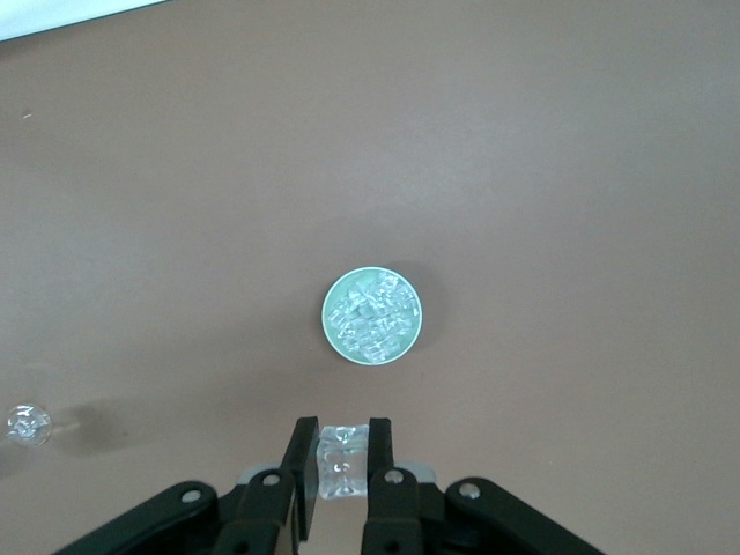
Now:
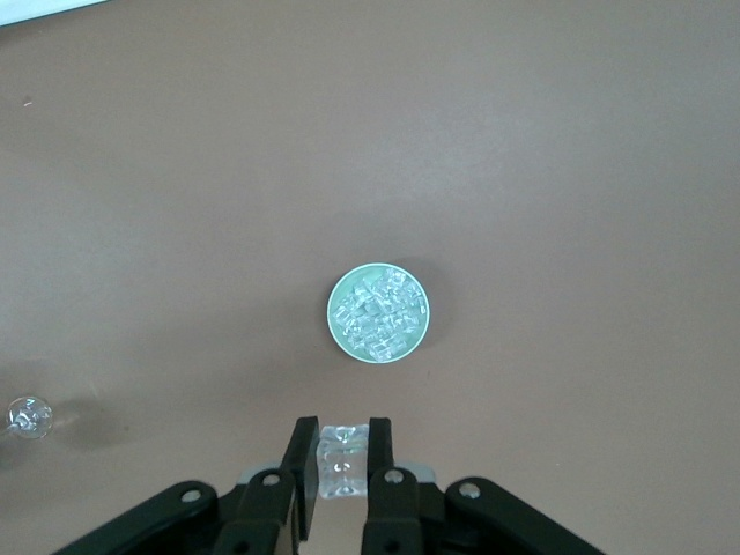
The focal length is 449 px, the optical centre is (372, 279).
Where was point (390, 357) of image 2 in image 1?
[384, 359]
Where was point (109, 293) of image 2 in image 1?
[107, 300]
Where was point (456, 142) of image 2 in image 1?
[445, 149]
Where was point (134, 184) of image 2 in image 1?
[132, 193]
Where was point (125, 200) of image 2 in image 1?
[123, 209]
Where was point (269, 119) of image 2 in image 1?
[264, 128]
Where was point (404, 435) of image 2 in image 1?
[399, 436]
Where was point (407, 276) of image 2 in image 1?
[400, 280]
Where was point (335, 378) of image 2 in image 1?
[331, 381]
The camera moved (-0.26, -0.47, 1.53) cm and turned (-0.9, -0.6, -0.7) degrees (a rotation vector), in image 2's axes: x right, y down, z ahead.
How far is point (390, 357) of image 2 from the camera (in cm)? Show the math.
Match in image 1: (384, 359)
Lens distortion: small
With the camera's turn undone = (384, 359) rotated by (0.9, 0.6, 0.7) degrees = (388, 352)
Parallax in y = 352 - 357 = -5 px, too small to triangulate
Depth by eye ≈ 59.3 cm
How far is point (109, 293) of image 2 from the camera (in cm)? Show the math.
Match in image 1: (107, 300)
Lens distortion: small
With the camera's turn undone = (107, 300) rotated by (0.9, 0.6, 0.7) degrees = (113, 290)
Parallax in x = 113 - 109 = 4 px, too small to triangulate
Depth by eye ≈ 64.3 cm
